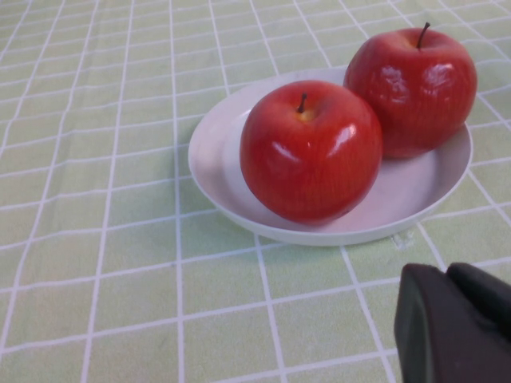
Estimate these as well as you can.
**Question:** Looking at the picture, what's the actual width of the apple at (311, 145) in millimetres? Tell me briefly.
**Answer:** Best guess: 77 millimeters.

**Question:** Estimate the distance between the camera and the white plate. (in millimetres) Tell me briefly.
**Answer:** 309 millimeters.

